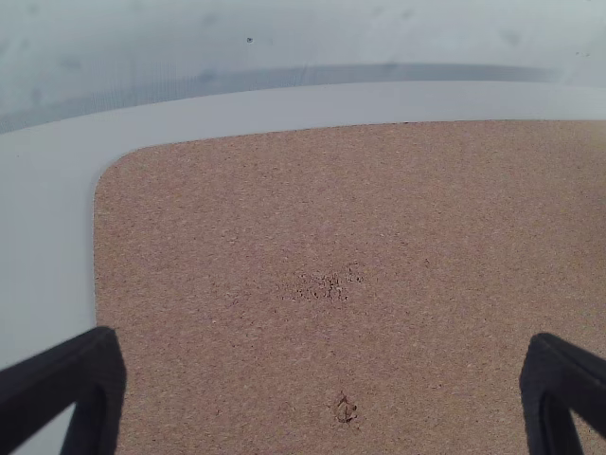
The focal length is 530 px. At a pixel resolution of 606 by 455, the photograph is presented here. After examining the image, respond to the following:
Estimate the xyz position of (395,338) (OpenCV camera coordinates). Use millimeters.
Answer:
(37, 54, 273)

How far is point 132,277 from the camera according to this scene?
0.271 m

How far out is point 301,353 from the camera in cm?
26.2

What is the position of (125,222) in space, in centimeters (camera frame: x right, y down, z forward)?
(-11.9, -0.9, 29.0)

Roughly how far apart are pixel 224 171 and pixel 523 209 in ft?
0.663

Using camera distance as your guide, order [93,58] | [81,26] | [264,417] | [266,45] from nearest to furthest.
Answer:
[264,417]
[81,26]
[93,58]
[266,45]

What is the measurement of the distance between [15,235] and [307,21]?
48.4 centimetres

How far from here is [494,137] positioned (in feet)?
1.240

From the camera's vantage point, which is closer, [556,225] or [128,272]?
[128,272]

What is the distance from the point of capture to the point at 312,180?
327 millimetres

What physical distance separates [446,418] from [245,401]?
0.338 feet

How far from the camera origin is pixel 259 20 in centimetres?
61.0

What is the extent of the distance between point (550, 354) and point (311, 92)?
0.324m

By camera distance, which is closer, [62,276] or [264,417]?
[264,417]

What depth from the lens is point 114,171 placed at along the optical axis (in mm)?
310

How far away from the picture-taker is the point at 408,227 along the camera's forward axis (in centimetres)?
31.6

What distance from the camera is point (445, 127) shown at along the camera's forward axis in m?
0.375

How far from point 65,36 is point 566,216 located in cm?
59.2

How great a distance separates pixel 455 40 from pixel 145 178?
1.858ft

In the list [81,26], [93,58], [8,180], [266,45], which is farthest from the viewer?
[266,45]

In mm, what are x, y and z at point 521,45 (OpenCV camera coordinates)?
(316, -310, 739)

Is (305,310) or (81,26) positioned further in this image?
(81,26)

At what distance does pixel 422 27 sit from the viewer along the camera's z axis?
67.9cm
